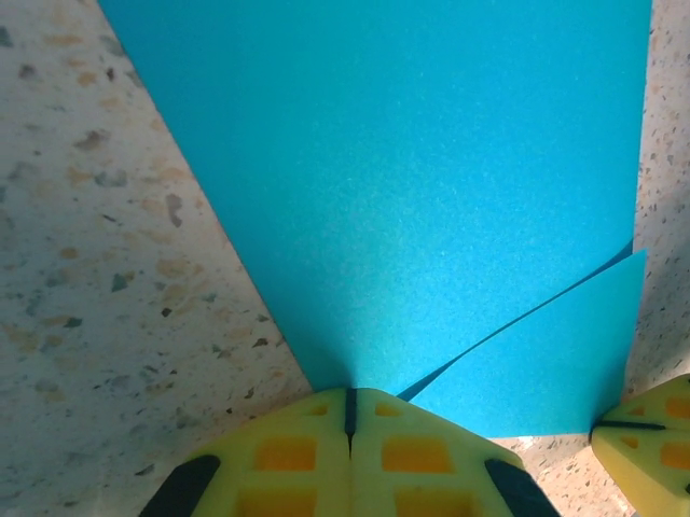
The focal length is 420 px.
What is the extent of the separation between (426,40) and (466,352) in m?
0.074

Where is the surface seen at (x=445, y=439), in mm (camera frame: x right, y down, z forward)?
(16, 30, 68)

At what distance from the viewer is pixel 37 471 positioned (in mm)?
67

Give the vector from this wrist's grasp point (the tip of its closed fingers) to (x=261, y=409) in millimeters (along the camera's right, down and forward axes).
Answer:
(-18, -4, -9)

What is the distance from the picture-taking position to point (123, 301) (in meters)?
0.064

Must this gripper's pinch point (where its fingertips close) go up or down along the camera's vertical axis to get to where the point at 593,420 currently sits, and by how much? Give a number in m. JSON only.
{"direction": "down", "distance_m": 0.028}

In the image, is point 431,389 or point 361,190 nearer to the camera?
point 361,190

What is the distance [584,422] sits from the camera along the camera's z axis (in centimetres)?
15.5

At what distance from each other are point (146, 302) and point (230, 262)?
0.047 ft

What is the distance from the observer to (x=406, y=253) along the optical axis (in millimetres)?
88

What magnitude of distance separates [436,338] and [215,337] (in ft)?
0.173

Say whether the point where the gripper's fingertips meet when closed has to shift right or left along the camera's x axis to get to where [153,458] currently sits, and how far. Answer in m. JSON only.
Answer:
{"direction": "left", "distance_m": 0.036}

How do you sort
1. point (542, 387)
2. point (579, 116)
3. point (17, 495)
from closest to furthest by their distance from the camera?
point (17, 495), point (579, 116), point (542, 387)

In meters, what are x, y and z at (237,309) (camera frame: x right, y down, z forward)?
(-0.019, 0.009, 0.074)

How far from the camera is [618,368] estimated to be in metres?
0.153

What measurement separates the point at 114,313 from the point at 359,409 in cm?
4.5

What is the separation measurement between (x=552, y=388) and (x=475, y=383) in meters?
0.039

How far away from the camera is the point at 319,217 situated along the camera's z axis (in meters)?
0.075

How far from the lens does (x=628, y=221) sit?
123 millimetres

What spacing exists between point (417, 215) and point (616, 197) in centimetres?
6.9

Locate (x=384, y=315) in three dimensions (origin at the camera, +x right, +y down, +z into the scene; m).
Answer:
(0.008, 0.012, 0.090)

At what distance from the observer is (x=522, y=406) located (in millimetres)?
130

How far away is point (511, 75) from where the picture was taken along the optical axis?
0.085 m

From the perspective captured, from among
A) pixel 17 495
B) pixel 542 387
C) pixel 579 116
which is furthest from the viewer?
pixel 542 387

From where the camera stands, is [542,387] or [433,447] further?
[542,387]

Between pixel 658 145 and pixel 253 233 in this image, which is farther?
pixel 658 145

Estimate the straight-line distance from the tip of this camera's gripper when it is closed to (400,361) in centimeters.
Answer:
1.6
